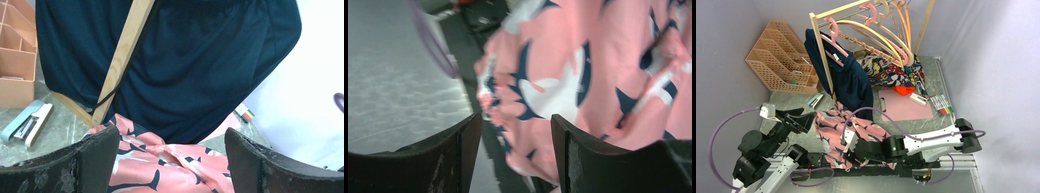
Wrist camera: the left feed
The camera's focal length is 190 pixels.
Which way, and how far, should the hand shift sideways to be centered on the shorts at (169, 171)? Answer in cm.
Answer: 1.3 cm to the left
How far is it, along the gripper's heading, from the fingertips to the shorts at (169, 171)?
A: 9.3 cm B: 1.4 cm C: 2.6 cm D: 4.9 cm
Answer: D: 4.9 cm
